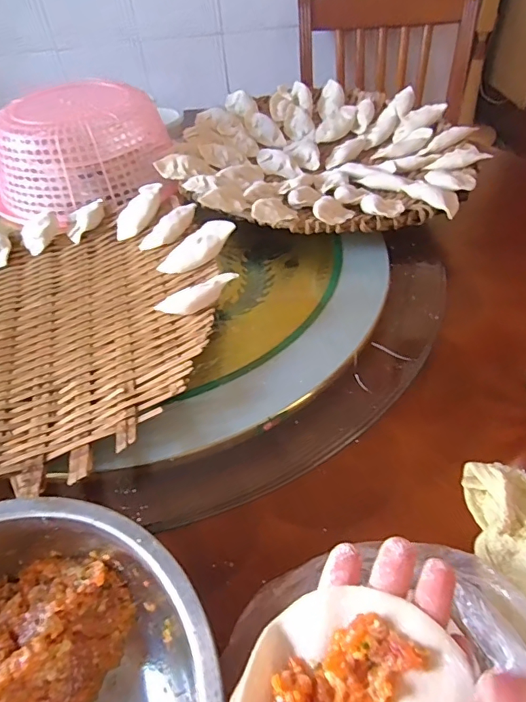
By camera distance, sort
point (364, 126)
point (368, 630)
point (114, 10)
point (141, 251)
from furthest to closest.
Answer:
point (114, 10)
point (364, 126)
point (141, 251)
point (368, 630)

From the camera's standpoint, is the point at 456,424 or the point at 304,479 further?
the point at 456,424

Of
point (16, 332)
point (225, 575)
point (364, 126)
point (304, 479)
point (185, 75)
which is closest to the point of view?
point (225, 575)

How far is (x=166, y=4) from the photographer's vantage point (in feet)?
3.763

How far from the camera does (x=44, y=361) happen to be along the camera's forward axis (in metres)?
0.417

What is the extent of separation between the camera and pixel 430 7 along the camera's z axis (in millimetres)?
1099

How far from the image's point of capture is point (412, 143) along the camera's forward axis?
0.637m

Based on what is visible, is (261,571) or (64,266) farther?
(64,266)

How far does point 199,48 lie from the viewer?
1.218 m

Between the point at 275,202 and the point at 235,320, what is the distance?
142 mm

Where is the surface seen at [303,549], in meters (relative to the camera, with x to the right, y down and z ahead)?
(0.029, 0.142, 0.342)

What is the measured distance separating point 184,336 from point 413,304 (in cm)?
21.7

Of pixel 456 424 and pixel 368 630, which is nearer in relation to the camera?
pixel 368 630

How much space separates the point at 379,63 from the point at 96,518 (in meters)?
1.274

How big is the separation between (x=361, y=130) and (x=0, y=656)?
73.1 centimetres

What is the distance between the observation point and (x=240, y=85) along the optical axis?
127.0cm

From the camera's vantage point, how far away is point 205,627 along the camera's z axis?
9.18 inches

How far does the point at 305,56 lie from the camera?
1.153m

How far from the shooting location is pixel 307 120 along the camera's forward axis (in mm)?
726

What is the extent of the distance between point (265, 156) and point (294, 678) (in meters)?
0.636

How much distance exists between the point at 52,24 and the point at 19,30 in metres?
0.084

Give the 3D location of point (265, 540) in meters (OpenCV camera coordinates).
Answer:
(0.002, 0.136, 0.343)

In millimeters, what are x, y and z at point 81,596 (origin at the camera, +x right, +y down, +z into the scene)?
(-111, 150, 292)
